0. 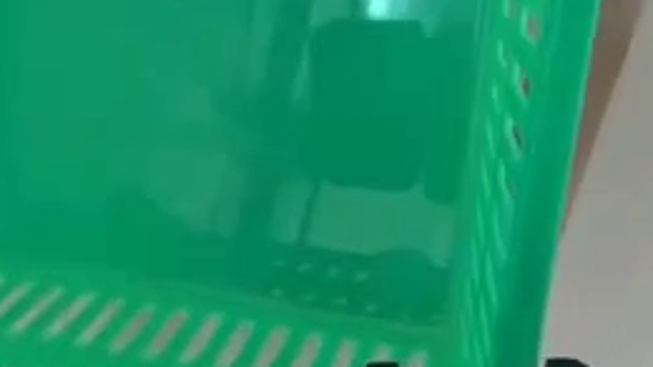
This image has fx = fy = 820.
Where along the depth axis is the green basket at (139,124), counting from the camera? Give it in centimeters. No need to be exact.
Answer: approx. 20cm
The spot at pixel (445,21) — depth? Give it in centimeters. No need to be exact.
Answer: approx. 18cm
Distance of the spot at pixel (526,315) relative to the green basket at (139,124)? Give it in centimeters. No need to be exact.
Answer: approx. 13cm
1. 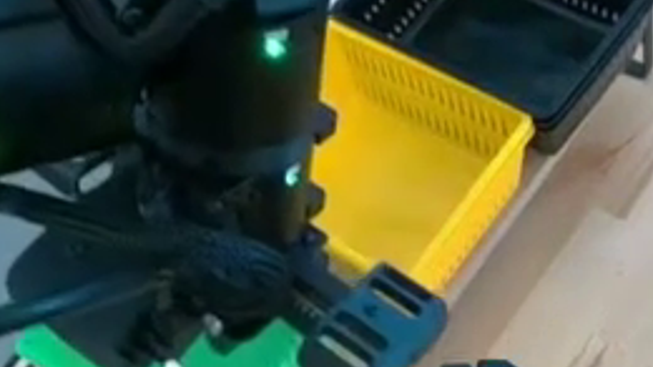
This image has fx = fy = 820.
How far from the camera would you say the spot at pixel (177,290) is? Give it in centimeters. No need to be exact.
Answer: approx. 26cm
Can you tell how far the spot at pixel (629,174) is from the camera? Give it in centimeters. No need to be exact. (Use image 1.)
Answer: approx. 49cm
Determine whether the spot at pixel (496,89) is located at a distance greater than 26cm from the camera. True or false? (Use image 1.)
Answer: true
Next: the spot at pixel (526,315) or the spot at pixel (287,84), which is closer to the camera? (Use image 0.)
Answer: the spot at pixel (526,315)
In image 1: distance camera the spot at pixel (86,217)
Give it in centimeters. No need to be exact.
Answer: approx. 26cm
